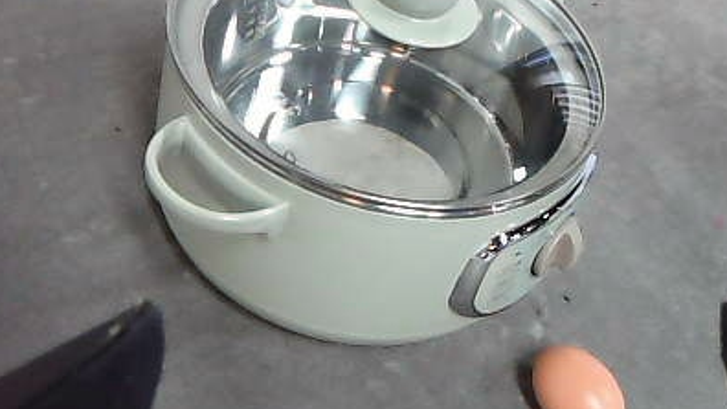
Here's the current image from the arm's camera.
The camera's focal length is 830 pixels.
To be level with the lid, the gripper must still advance 42.6 cm.
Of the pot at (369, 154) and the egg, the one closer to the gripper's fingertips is the egg.
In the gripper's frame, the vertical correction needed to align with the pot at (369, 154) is 12.4 cm down.
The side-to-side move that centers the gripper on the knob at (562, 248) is 6.4 cm right.
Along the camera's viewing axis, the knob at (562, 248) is 44.3 cm out.
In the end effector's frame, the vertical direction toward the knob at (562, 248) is down.
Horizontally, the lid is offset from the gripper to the left.
